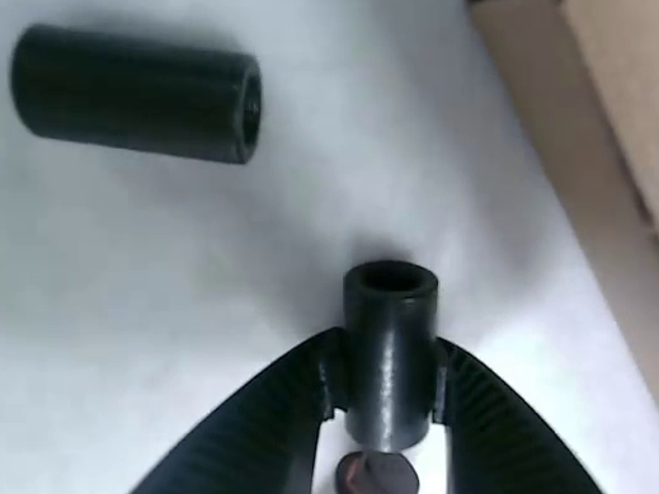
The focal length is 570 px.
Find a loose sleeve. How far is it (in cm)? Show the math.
Pixel: (136, 93)
Edge pixels: (127, 148), (143, 39)
Span in pixels = √((143 − 127)² + (148 − 39)²) = 110 px
Physical span ≈ 1.6 cm
Depth = focal length × physical span / span in pixels = 570 × 1.6 / 110 = 8.3 cm
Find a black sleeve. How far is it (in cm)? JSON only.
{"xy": [390, 310], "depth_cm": 10.2}
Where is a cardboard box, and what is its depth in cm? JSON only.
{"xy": [583, 208], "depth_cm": 9.7}
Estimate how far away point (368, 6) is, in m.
0.091
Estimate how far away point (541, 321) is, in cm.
11.2
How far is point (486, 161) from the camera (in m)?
0.100
